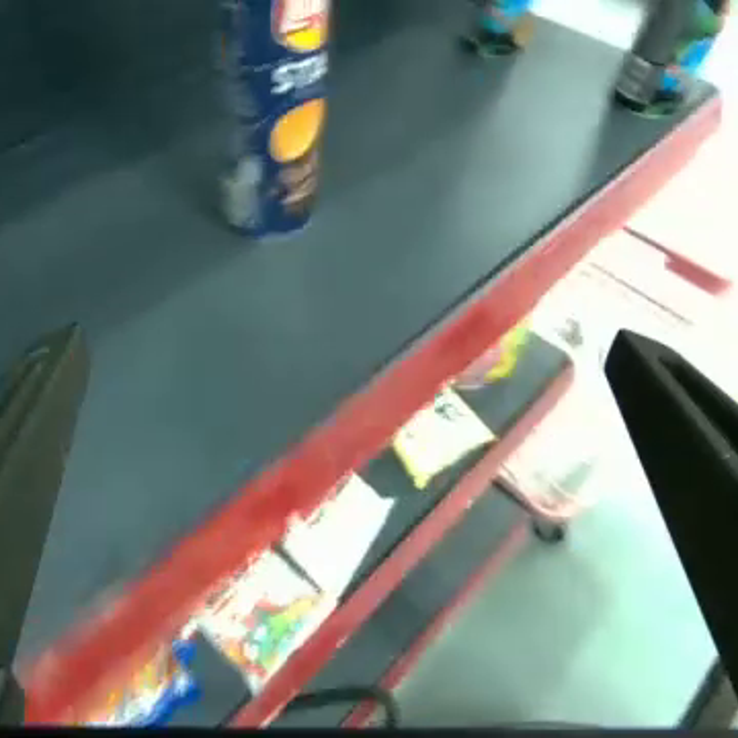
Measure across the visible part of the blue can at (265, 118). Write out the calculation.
Actual span ≈ 5.7 cm
Endpoints: (234, 118), (322, 118)
Apparent span = 322 - 234 = 88 px
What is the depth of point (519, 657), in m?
1.237
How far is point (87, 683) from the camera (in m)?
0.321
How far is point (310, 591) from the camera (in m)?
0.741
